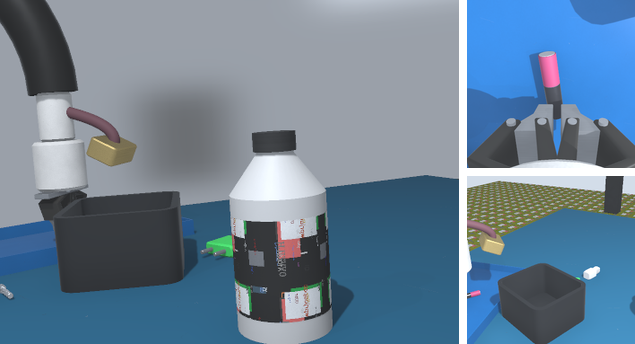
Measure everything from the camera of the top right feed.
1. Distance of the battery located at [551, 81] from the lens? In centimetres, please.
10.2 centimetres
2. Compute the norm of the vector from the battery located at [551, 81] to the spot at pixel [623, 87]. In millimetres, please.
50 millimetres
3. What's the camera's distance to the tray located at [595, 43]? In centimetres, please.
10.1 centimetres
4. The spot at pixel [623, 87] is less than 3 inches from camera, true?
no
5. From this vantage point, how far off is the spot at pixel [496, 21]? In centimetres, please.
9.7 centimetres
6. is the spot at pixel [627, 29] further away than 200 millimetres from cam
no
